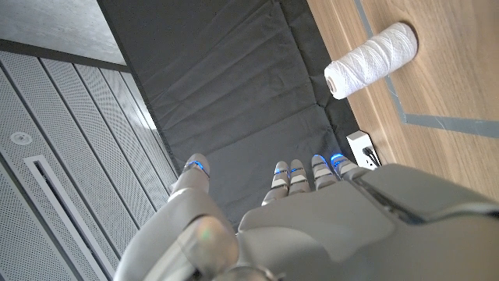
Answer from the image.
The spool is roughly 2 inches across.
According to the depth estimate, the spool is 9 inches from the camera.
